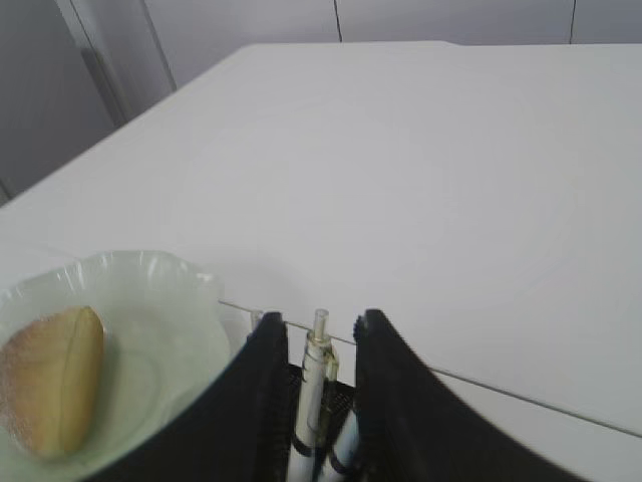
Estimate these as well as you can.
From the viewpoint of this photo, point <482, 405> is 31.2 centimetres away.
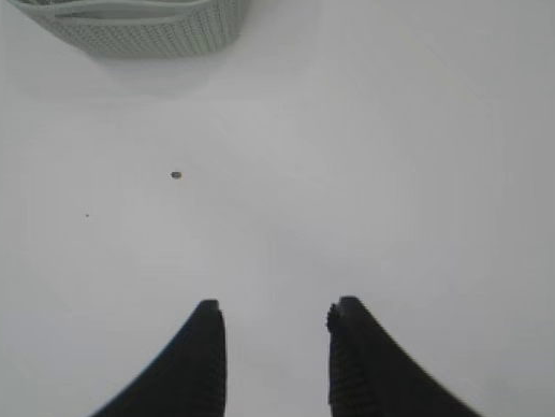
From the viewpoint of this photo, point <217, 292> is 35.8 centimetres away.
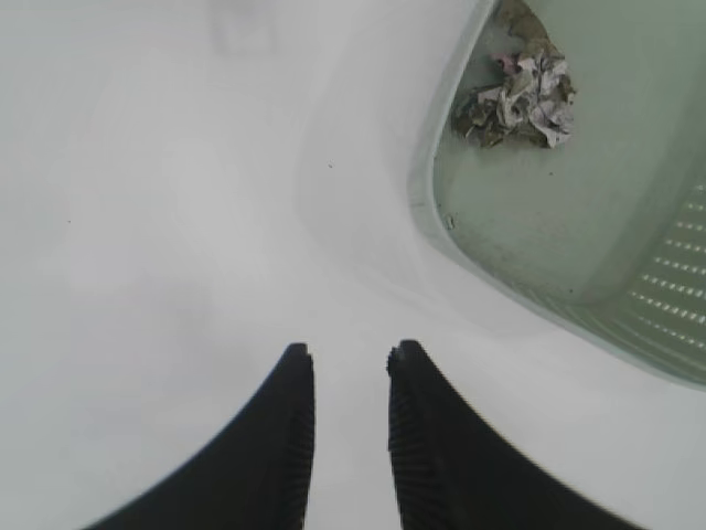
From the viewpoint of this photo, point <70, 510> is 24.9 centimetres away.
